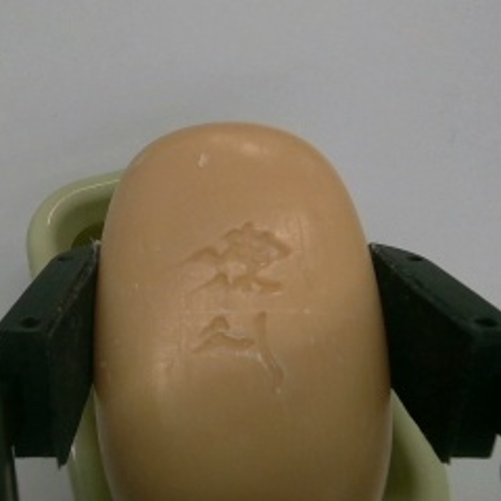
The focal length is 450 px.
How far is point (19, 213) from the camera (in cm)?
17.0
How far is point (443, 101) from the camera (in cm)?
19.9
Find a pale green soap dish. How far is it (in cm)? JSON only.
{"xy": [69, 213], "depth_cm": 13.5}
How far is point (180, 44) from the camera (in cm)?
21.1
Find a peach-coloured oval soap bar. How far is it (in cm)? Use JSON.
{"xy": [243, 366], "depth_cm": 7.2}
